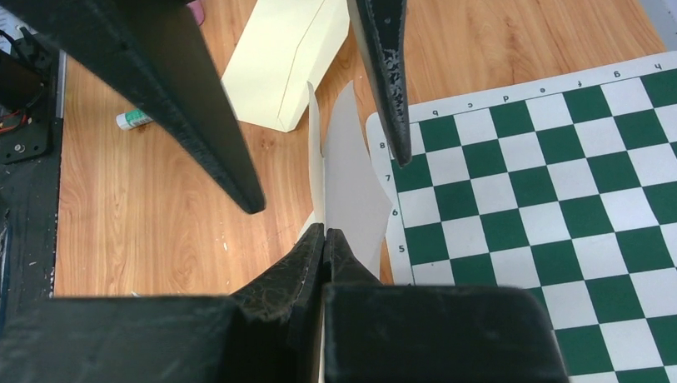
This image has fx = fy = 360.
**How far does the surface at (404, 241) lie from the point of view of this shot? Answer in inches. Leave out the unit.**
13.9

**How far does the surface at (562, 195) lie from the point of view of this shot? Answer in inches. Leave out the unit.**
13.3

**How far does the surface at (523, 263) lie from the point of view of this shot? Answer in inches. Leave out the unit.**
12.9

**How far does the surface at (310, 218) lie from the point of view of this shot? Answer in inches. Leave out the unit.**
14.7

**How far does the surface at (93, 268) lie from the point of view of this shot? Answer in inches. Leave out the unit.**
16.0

**How far does the surface at (66, 330) lie from the point of view of this shot? Answer in inches. Leave out the unit.**
1.3

